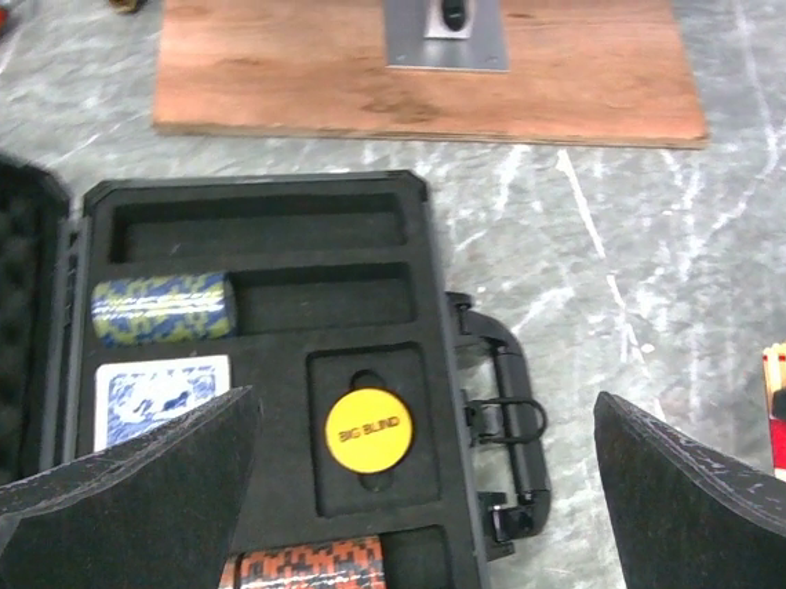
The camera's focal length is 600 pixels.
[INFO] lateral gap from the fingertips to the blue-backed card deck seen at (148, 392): left: 15cm
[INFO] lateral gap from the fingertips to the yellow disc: left: 4cm
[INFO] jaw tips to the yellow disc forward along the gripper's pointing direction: 9cm
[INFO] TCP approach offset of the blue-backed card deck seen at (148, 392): 9cm
